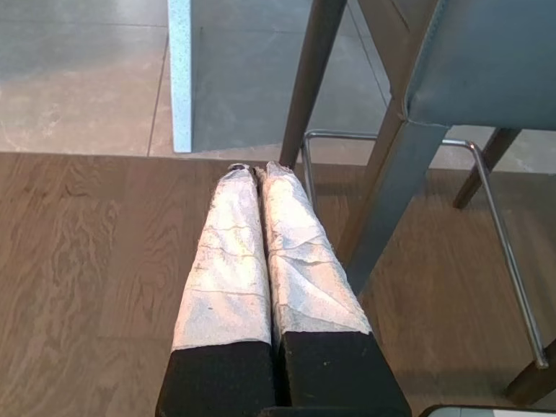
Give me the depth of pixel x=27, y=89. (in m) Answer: 1.133 m
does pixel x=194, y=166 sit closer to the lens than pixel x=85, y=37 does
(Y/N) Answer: Y
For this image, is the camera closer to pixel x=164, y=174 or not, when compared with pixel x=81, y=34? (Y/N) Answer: Y
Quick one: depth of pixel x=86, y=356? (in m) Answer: 0.724 m
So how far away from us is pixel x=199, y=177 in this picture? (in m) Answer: 1.017 m
